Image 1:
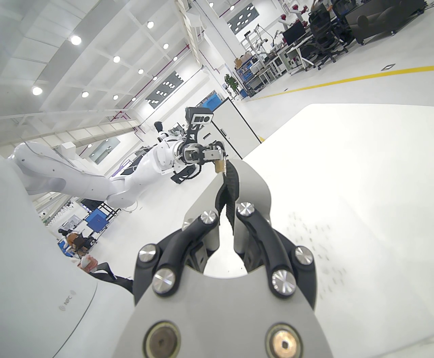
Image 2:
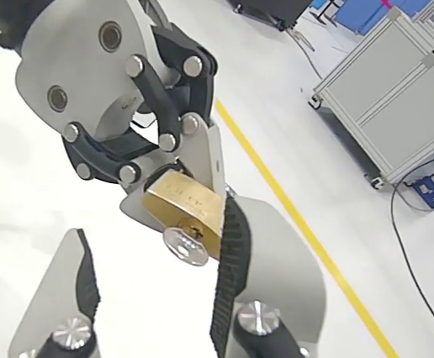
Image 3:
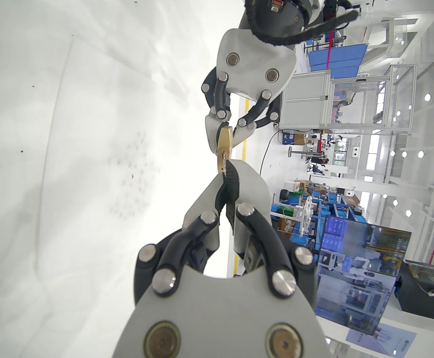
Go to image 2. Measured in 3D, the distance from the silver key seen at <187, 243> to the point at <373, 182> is 3.1 m.
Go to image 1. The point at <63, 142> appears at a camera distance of 4.7 m.
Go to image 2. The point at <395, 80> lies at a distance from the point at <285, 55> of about 1.2 m.
